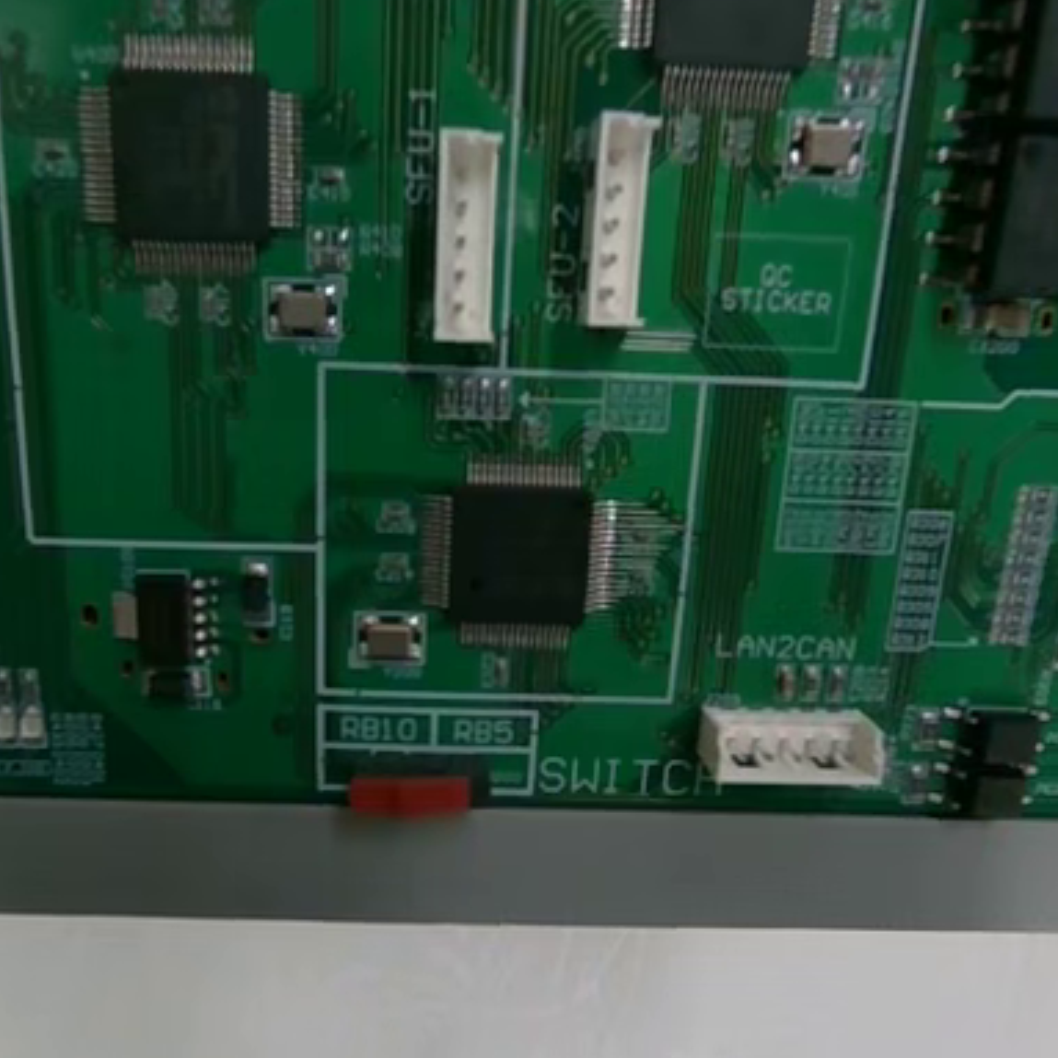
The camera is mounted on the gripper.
the white multi-pin connector at <468, 172> tip-to-tip length: 13 mm.
viewer distance to the board at <388, 308>: 72 mm.
